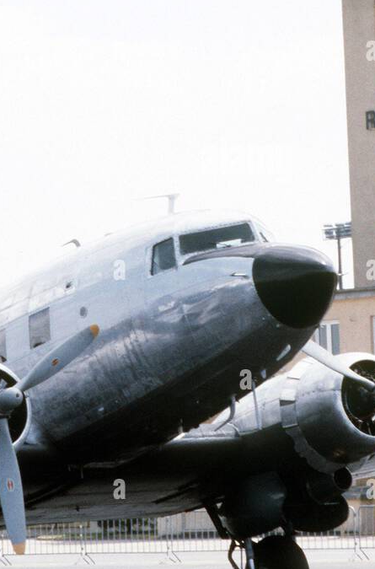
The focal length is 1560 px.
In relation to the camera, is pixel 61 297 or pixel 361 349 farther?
pixel 361 349

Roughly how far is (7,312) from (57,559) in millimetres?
30036

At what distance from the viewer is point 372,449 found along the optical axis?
2453cm

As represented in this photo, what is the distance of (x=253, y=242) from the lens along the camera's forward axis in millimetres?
21840

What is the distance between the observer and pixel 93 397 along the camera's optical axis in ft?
73.1

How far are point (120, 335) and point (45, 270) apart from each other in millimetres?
2567

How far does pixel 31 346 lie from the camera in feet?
76.6

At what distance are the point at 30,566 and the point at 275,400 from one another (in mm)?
24939

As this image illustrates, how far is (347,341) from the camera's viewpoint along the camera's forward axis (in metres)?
66.3

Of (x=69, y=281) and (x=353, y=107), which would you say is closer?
(x=69, y=281)

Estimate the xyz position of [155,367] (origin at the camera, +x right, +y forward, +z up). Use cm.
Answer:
(-44, 2164, -115)

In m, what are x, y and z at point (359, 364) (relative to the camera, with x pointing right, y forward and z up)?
(2.72, 24.74, -1.27)

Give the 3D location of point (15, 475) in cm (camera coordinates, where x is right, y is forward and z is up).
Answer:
(-233, 2143, -257)

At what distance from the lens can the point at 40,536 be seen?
6169cm

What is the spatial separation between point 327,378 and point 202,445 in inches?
89.4

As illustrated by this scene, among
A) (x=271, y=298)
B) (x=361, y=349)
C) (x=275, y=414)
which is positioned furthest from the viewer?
(x=361, y=349)

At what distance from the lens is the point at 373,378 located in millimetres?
24693

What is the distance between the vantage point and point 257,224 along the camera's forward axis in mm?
22246

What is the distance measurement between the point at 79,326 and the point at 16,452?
1981mm

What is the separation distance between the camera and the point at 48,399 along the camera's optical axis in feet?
74.9

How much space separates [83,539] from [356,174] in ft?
83.3

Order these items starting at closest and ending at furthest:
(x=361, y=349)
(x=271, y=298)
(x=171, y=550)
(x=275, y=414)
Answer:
(x=271, y=298) → (x=275, y=414) → (x=171, y=550) → (x=361, y=349)

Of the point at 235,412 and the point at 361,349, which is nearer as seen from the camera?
the point at 235,412
